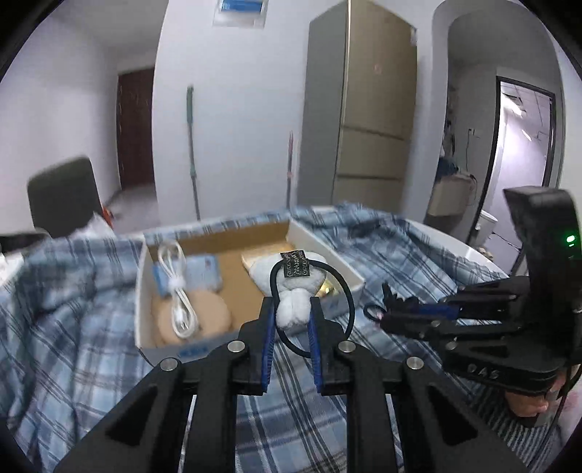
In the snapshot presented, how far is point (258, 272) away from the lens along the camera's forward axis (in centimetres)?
13.8

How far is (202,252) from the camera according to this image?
321 mm

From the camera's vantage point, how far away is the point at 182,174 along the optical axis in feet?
3.903

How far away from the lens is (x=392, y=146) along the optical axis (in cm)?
107.3

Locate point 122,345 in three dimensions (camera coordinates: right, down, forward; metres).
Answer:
(-0.181, 0.107, 0.171)

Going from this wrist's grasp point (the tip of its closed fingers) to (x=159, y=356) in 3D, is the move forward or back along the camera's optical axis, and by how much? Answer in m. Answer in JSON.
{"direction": "forward", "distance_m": 0.019}

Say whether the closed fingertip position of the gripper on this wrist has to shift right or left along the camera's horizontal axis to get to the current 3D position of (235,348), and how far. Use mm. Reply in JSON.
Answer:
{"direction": "left", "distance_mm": 21}

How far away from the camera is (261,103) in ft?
3.813

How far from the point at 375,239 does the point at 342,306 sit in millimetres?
219

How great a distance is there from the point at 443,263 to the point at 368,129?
0.908 metres

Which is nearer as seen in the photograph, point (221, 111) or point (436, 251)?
point (436, 251)

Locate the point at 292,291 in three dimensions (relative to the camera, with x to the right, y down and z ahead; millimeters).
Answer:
(1, 26, 125)

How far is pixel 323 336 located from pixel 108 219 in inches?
105.78

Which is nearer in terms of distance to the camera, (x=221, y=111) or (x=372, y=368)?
(x=372, y=368)

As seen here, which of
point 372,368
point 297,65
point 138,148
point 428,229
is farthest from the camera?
point 138,148

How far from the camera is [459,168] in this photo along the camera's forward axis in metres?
1.834

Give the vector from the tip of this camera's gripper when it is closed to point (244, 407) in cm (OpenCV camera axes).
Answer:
(-3.8, 9.9, 1.6)

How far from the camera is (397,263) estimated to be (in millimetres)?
354

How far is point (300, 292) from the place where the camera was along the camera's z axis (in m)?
0.124

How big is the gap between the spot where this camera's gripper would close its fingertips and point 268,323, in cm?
3.5

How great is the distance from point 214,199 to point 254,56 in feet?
3.171

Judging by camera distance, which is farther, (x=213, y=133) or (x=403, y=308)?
(x=213, y=133)

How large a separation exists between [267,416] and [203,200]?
1.359 m

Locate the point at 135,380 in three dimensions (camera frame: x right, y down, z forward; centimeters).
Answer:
(-14.6, 12.6, 14.3)

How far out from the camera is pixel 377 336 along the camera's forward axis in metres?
0.224

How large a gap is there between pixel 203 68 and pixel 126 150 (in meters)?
3.052

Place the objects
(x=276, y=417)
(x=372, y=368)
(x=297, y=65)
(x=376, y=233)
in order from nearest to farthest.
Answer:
(x=372, y=368), (x=276, y=417), (x=376, y=233), (x=297, y=65)
